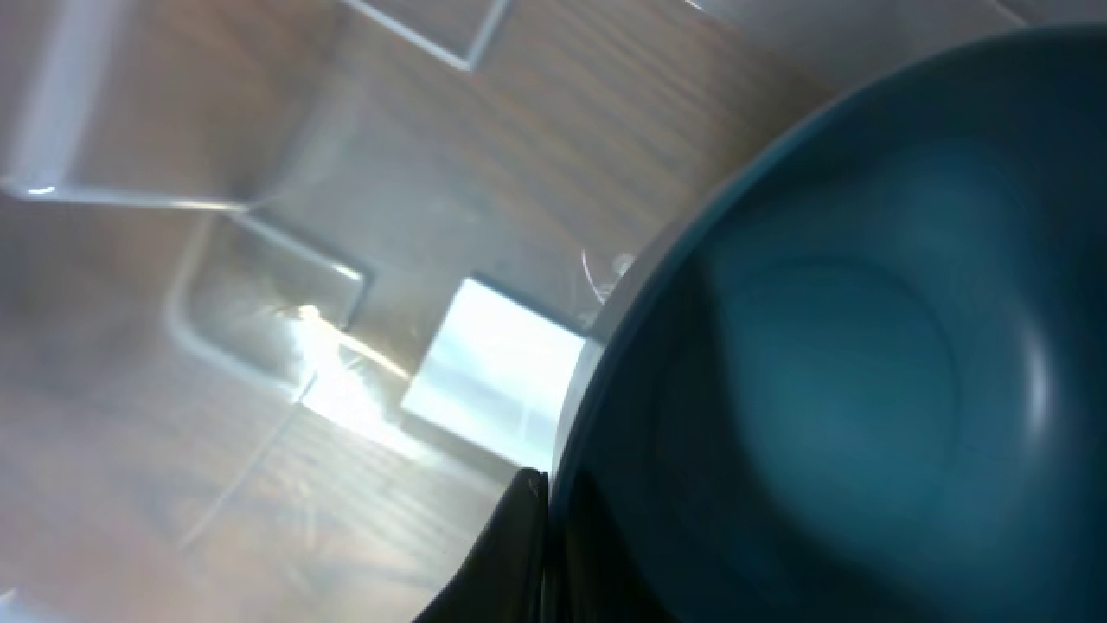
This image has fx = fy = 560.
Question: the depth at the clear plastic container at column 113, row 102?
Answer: 243 millimetres

